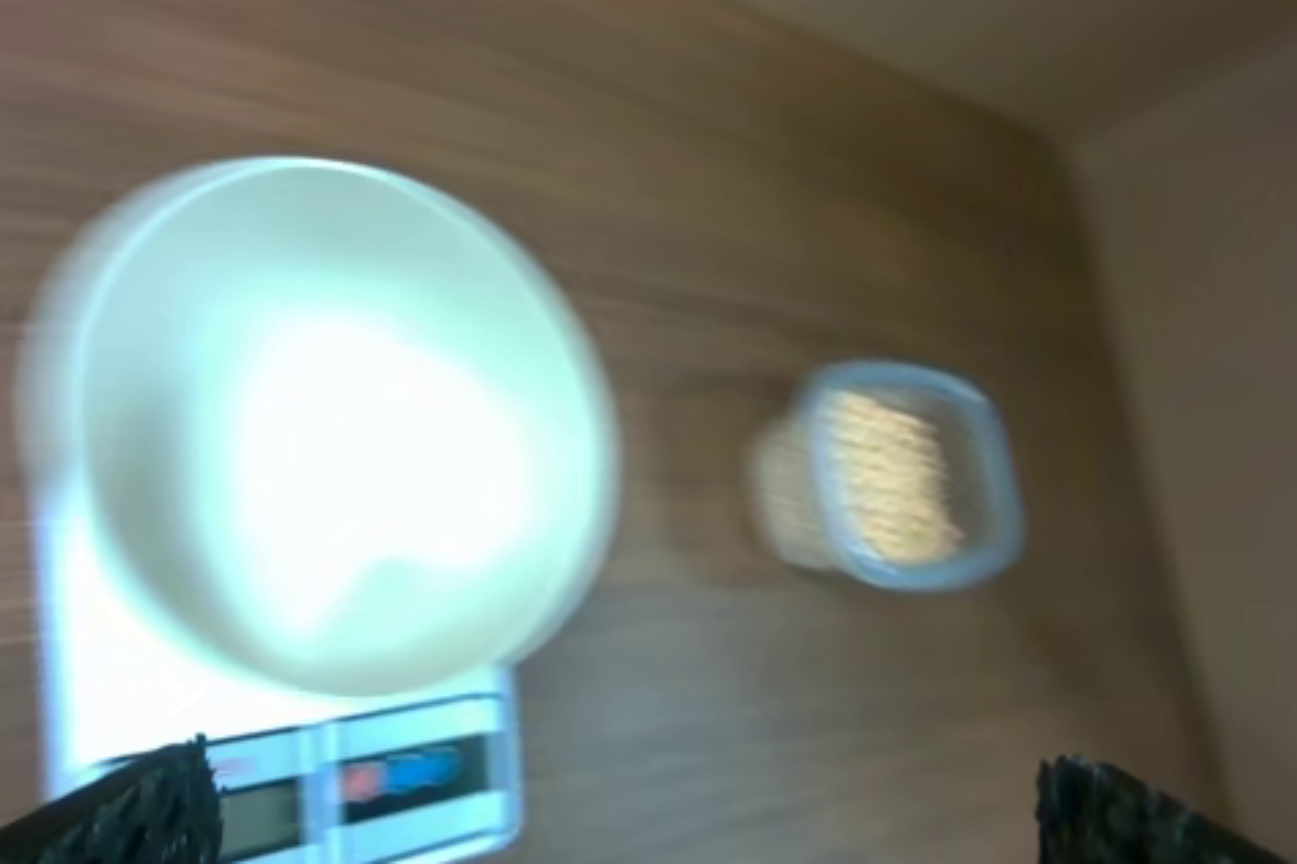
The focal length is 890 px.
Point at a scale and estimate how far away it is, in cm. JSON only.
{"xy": [371, 785], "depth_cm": 32.3}
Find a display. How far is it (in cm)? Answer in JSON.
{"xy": [261, 810], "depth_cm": 29.9}
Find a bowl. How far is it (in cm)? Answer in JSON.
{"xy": [316, 404], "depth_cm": 32.0}
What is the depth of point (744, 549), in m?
0.487
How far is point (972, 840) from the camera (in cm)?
54.6
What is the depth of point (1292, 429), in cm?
73.9
